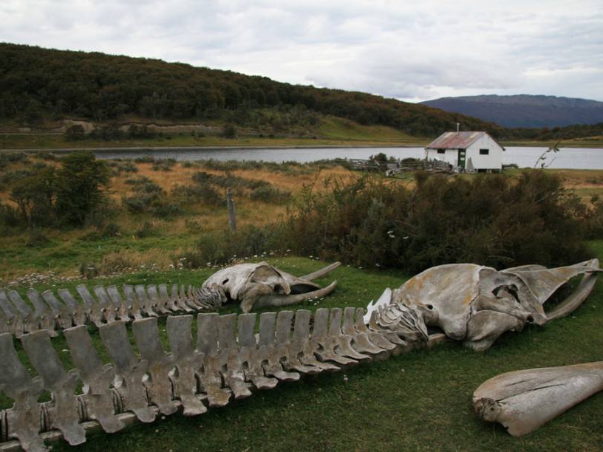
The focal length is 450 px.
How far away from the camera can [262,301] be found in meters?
6.74

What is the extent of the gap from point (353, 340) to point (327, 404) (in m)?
0.97

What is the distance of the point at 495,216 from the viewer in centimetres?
955

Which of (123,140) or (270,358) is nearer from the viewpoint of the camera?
(270,358)

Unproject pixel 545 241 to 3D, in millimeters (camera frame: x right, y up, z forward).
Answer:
(4815, -314, 8886)

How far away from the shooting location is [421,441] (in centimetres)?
370

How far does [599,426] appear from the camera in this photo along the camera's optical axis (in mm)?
3896

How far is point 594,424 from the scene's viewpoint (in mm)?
3926

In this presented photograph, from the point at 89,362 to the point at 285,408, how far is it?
67.6 inches

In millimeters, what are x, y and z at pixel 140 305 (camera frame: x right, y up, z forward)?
(-2065, -1022, 5843)

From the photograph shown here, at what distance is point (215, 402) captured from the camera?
3.68m

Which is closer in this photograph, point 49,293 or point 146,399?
point 146,399

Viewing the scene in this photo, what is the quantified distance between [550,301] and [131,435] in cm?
654

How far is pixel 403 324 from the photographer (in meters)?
5.48

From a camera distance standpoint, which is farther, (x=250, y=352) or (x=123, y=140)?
(x=123, y=140)

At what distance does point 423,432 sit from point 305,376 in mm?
1262

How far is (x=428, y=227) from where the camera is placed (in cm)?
923

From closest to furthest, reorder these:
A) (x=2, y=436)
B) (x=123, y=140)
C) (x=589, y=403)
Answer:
1. (x=2, y=436)
2. (x=589, y=403)
3. (x=123, y=140)

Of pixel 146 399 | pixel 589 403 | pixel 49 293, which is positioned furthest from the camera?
pixel 49 293

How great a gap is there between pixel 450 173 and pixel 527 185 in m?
20.5

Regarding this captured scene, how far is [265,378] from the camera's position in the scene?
4.10m

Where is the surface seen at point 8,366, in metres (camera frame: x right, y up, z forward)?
(-1.94, -0.93, 3.01)

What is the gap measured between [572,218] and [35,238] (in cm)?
1536
